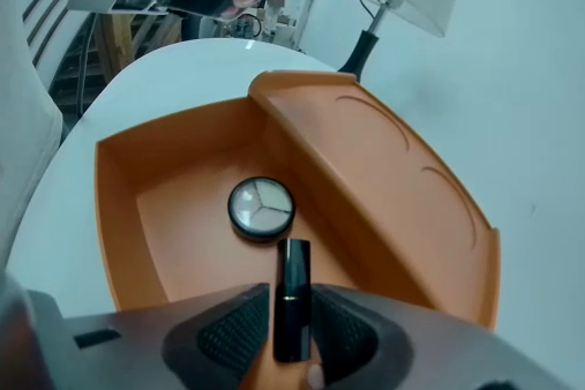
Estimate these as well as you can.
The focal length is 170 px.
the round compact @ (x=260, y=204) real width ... 1.9in
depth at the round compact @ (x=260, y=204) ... 4.9in
